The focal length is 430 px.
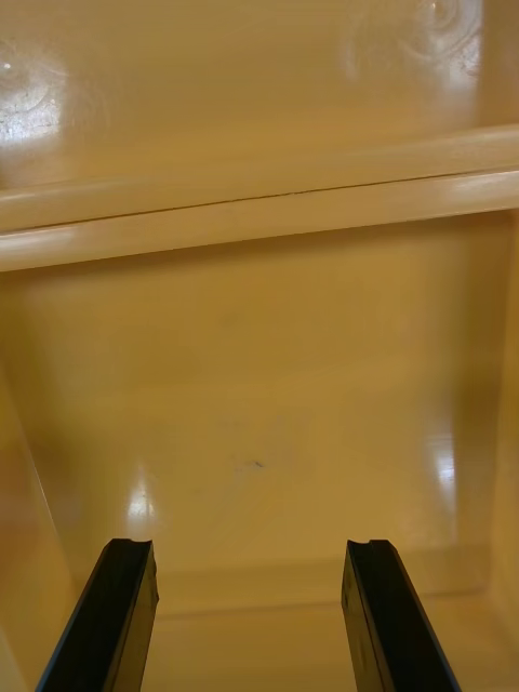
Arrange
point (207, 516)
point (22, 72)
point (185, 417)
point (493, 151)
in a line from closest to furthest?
1. point (493, 151)
2. point (22, 72)
3. point (185, 417)
4. point (207, 516)

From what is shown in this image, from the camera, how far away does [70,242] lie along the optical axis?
0.559ft

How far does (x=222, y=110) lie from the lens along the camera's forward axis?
0.21 metres

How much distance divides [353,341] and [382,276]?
4.0cm

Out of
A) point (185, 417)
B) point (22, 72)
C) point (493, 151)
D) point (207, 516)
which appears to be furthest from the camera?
point (207, 516)

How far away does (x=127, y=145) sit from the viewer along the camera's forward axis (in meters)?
0.22

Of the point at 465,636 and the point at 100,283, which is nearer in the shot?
the point at 100,283

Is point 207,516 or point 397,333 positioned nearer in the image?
point 397,333

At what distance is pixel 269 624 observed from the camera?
30.7cm

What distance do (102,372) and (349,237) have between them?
0.536ft

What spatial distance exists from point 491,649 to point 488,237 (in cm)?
27.3

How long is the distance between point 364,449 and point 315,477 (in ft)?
0.12

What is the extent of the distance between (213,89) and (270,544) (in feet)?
0.92

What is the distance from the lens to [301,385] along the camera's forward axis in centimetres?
25.9

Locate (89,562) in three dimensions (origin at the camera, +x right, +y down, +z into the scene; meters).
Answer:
(-0.115, 0.155, 0.302)

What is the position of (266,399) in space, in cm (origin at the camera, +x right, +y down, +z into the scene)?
(1.0, 3.3, 26.2)

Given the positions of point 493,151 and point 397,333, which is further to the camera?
point 397,333

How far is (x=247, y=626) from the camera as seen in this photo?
1.009ft

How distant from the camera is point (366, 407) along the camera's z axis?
10.37 inches

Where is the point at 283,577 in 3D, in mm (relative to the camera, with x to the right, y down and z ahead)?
(24, 167, 305)

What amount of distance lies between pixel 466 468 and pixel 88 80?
12.37 inches

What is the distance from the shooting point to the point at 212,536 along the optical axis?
0.29 meters

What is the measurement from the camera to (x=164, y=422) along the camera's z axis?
266 millimetres
